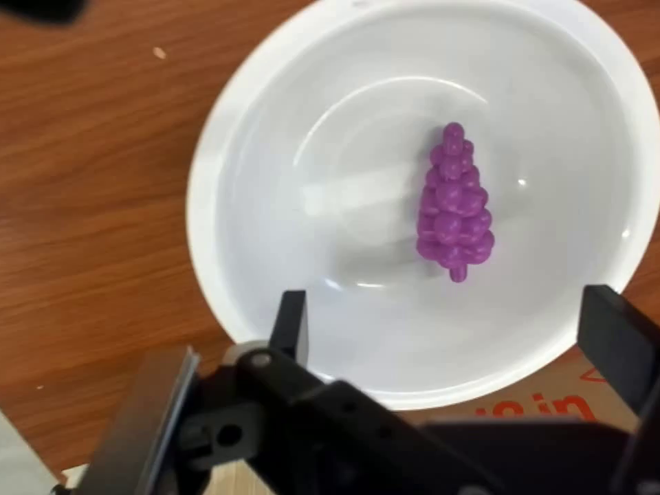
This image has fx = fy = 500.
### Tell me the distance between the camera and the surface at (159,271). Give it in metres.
0.292

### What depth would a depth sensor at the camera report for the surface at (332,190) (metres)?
0.270

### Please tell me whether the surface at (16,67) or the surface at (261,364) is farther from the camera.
surface at (16,67)

